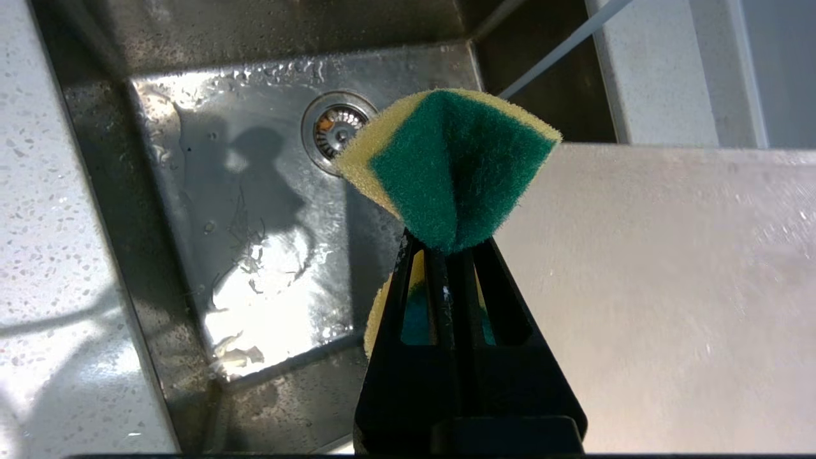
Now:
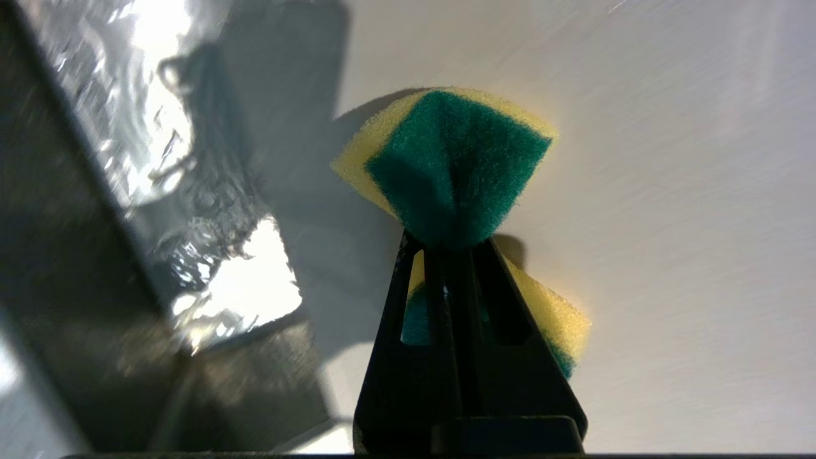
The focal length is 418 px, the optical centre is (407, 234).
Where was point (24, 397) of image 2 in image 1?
[137, 383]
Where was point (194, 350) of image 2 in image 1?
[227, 379]
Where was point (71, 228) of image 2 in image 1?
[154, 260]
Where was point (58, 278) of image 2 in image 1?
[152, 297]
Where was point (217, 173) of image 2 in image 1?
[263, 224]
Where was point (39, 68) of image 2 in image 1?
[137, 134]
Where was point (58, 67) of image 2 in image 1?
[151, 134]
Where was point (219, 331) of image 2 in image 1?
[248, 364]
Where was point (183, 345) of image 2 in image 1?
[218, 373]
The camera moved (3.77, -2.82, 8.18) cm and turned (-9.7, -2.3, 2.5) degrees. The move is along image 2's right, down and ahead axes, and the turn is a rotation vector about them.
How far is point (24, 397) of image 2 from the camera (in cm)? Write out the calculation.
In image 1: (137, 383)
Lens distortion: small
With the camera's turn undone = (137, 383) rotated by (9.7, 2.3, -2.5) degrees = (176, 315)
Disparity in x = 176 - 24 = 152 px
Pixels from centre = 176 - 407 = -231 px
Depth = (focal length * move right - pixels from centre * move ahead) / disparity = (418 * 3.77 - (-231) * 8.18) / 152 = (1575.86 - (-1889.58)) / 152 = 3465.44 / 152 = 22.8 cm
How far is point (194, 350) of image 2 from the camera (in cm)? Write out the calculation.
In image 1: (227, 379)
Lens distortion: small
With the camera's turn undone = (227, 379) rotated by (9.7, 2.3, -2.5) degrees = (258, 309)
Disparity in x = 258 - 194 = 64 px
Pixels from centre = 258 - 407 = -149 px
Depth = (focal length * move right - pixels from centre * move ahead) / disparity = (418 * 3.77 - (-149) * 8.18) / 64 = (1575.86 - (-1218.82)) / 64 = 2794.68 / 64 = 43.7 cm
